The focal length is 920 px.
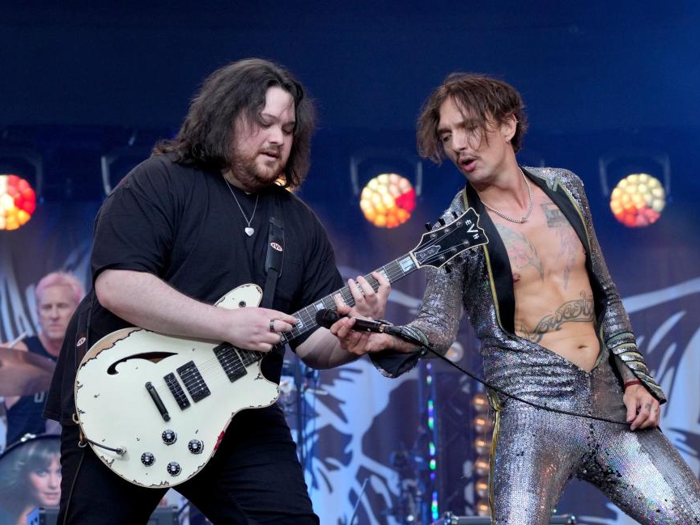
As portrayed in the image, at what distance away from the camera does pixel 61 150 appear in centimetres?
734

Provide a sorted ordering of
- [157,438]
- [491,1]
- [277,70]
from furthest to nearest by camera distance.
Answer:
[491,1], [277,70], [157,438]

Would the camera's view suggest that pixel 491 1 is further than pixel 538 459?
Yes

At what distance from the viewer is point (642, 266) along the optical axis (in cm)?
772

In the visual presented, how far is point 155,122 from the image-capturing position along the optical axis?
743 cm

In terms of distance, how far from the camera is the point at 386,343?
3152 millimetres

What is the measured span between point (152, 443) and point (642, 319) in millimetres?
5625

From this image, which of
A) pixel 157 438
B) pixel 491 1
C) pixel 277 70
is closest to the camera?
pixel 157 438

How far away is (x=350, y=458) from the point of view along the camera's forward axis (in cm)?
721

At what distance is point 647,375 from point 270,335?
1.44 metres

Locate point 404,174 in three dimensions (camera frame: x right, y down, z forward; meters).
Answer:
(0.45, -0.74, 7.67)

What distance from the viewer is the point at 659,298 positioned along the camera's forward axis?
7.69m

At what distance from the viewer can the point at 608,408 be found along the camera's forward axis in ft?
10.8

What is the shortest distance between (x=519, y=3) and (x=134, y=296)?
5417 millimetres

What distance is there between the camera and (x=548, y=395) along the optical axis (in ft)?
10.7

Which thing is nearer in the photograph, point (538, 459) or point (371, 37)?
point (538, 459)

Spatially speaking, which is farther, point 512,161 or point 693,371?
point 693,371

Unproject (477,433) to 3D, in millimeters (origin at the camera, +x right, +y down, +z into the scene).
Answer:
(982, 1312, 7046)

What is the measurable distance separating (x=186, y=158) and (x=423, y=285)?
429 cm

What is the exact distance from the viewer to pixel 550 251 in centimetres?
345

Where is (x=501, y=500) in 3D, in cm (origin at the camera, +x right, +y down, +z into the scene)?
(52, 81, 313)

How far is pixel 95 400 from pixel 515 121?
1967 mm

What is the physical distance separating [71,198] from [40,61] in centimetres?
111
